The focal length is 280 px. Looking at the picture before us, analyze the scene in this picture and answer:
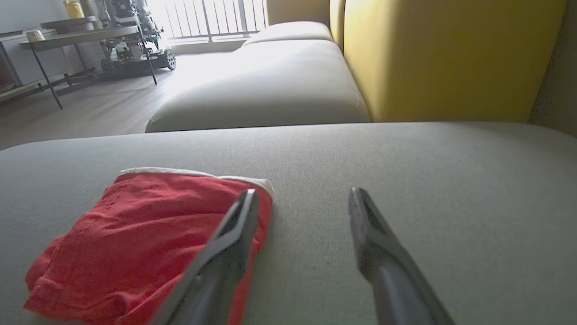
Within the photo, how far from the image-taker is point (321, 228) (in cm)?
26.2

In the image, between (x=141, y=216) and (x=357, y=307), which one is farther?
(x=141, y=216)

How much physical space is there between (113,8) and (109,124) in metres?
1.566

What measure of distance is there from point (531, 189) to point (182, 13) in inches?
173.97

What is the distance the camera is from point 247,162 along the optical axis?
377 millimetres

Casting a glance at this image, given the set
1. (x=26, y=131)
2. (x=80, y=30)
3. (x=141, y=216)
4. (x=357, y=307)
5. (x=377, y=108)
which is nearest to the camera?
(x=357, y=307)

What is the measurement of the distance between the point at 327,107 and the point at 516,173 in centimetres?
42.9

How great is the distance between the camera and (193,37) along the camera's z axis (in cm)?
400.5

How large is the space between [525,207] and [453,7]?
0.401m

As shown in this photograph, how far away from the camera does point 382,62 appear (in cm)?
62.3

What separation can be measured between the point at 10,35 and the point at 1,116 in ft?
2.230

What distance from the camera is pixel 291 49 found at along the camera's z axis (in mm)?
1284

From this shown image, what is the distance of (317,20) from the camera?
8.754ft

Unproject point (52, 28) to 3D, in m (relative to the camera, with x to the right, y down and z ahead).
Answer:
(-2.084, -1.185, 2.548)

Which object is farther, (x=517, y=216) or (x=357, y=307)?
(x=517, y=216)

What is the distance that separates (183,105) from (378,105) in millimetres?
482

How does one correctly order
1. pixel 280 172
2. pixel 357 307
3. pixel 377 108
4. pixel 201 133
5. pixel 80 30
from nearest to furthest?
pixel 357 307
pixel 280 172
pixel 201 133
pixel 377 108
pixel 80 30

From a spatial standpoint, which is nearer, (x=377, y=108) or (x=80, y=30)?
(x=377, y=108)

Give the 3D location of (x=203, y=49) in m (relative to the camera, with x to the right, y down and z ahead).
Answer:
(-1.131, -1.503, 3.889)

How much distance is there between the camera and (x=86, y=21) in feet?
8.820

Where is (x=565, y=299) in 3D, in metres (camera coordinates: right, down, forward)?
(0.196, 0.097, 0.183)

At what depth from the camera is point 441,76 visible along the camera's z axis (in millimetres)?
549

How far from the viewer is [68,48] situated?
2.718 meters
